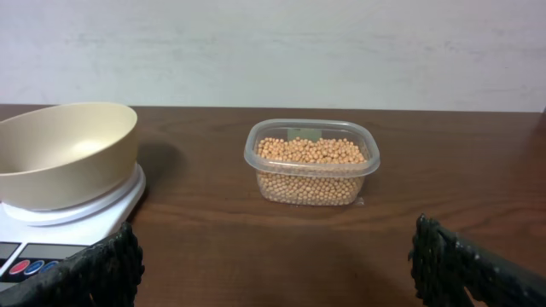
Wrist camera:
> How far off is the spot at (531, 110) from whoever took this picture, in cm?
62.3 centimeters
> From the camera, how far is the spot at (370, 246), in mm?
292 millimeters
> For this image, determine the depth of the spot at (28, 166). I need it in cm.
33.9 centimeters
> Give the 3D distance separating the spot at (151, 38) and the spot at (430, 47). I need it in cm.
56.6 centimeters
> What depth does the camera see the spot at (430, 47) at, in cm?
55.9 centimeters
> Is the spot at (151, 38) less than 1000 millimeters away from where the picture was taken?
yep
